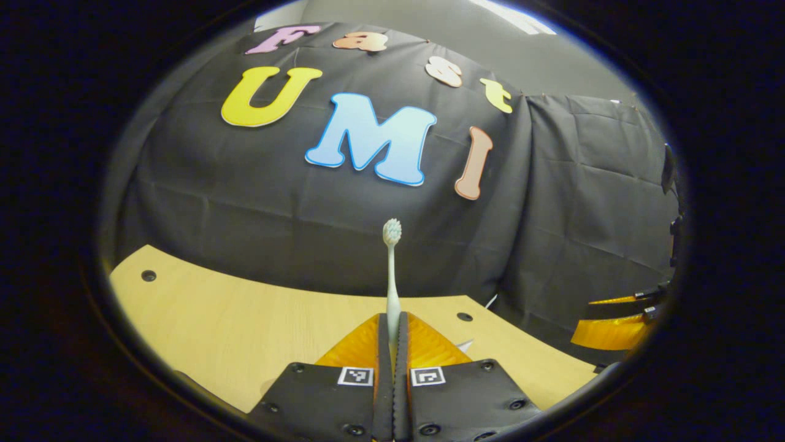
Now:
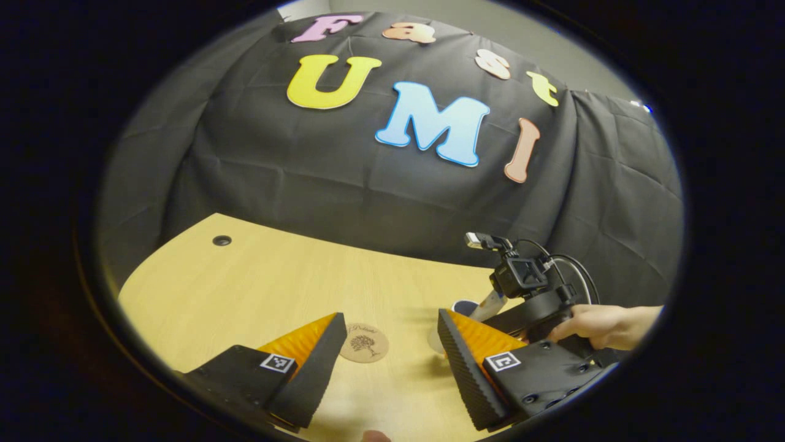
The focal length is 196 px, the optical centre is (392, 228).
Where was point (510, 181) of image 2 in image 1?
[462, 198]
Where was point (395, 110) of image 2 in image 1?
[330, 125]
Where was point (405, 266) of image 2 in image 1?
[344, 310]
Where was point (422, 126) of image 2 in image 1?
[359, 142]
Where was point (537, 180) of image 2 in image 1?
[492, 194]
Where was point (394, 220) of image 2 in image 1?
[330, 253]
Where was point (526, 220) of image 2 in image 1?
[483, 239]
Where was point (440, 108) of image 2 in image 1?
[380, 120]
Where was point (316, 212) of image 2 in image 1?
[242, 247]
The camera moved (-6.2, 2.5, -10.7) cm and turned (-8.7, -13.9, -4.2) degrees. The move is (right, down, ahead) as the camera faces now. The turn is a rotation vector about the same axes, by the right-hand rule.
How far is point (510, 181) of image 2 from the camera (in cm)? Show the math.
In image 1: (462, 198)
Lens distortion: too large to triangulate
Depth ≈ 77.9 cm
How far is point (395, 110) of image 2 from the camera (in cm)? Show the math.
In image 1: (330, 125)
Lens distortion: too large to triangulate
Depth ≈ 63.2 cm
